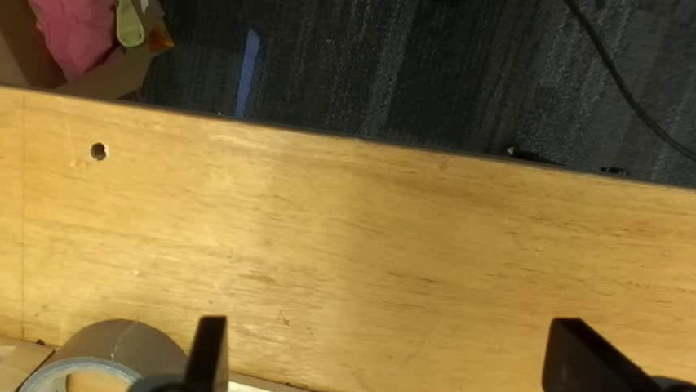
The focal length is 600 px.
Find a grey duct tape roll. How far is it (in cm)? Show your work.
Position in the image: (122, 349)
Endpoints: (24, 382), (171, 340)
Apparent size = √((171 − 24)² + (382 − 340)²) = 153 px
Physical size ≈ 7.7 cm
Depth = focal length × physical size ÷ apparent size = 600 × 7.7 ÷ 153 = 30.2 cm
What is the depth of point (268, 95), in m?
1.18
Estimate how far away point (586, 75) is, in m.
1.11
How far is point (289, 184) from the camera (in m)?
0.31
